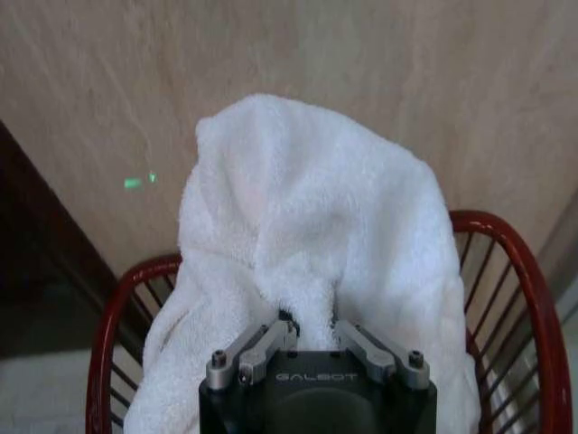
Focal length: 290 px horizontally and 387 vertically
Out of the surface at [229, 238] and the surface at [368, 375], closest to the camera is the surface at [368, 375].
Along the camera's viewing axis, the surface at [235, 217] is 7.6 in out.
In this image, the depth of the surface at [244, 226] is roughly 7.7 in.
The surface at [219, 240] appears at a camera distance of 7.7 in.
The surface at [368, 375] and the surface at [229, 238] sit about 4.3 in from each other.
